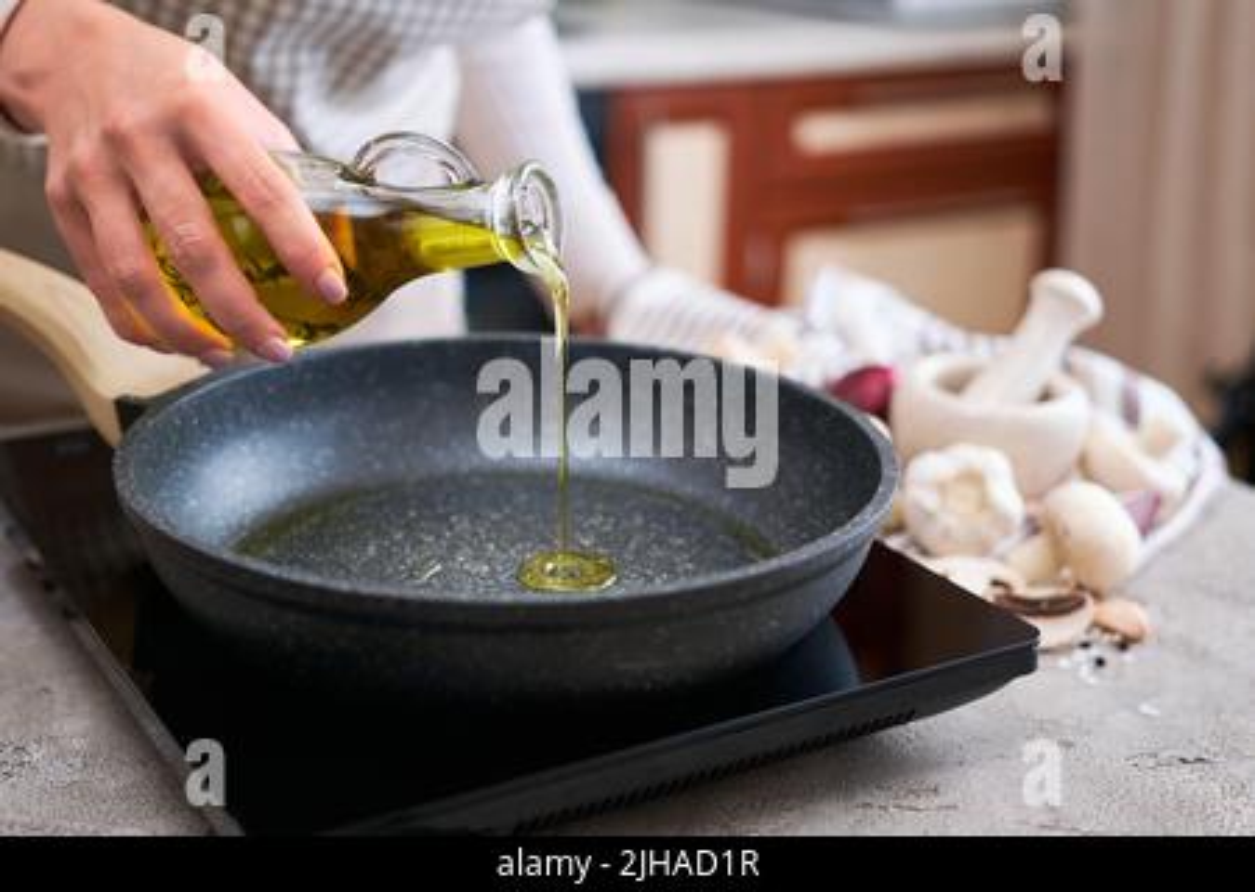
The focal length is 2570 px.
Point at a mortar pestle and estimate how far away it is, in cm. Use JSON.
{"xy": [1008, 391], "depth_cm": 127.6}
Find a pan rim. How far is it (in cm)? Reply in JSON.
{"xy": [525, 600], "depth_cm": 95.3}
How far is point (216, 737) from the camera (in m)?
1.003
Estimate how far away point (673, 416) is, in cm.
122.7
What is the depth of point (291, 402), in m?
1.206
